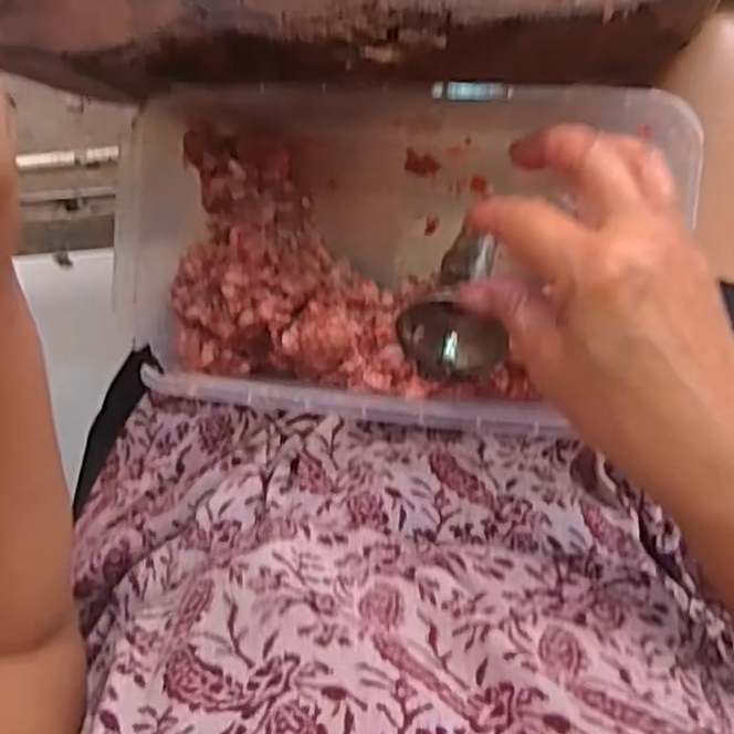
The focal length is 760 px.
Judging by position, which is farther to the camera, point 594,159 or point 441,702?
point 594,159

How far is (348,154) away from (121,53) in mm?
141

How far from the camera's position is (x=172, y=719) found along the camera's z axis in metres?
0.246

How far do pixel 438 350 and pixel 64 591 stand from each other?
0.207 metres

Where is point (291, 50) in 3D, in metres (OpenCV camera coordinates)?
(-0.030, -0.126, 0.300)

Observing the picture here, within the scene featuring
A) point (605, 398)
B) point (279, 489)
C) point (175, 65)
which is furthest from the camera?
point (279, 489)

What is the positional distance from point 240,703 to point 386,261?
26.0 cm

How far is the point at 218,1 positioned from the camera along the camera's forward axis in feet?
0.961

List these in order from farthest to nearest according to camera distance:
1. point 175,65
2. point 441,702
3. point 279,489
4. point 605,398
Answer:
1. point 279,489
2. point 175,65
3. point 605,398
4. point 441,702

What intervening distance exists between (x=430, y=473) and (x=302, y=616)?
0.119m

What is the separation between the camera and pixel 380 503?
1.162ft

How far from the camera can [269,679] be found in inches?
9.82

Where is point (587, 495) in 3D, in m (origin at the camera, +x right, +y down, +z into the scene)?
(0.112, 0.065, 0.384)

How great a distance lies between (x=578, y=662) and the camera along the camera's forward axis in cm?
28.3

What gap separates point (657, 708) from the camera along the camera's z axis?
260 millimetres

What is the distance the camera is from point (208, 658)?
26.5 cm

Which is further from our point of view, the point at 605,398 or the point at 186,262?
the point at 186,262

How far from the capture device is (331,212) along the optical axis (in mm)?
422

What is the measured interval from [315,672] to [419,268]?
9.71 inches

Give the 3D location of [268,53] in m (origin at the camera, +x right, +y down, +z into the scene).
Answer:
(-0.040, -0.127, 0.307)

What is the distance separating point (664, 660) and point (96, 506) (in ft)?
1.009

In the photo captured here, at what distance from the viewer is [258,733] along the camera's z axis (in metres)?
0.235

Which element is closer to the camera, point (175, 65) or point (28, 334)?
point (28, 334)
